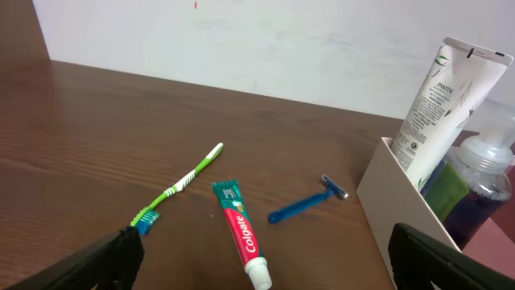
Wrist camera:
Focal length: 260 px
Prompt: In the camera image, if the gripper moves a little to the right, is it moving away from or toward the tube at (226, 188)?
Response: away from

Prompt: Which way should the gripper move sideways to bump into the tube, left or right, from the camera's view?
Response: left

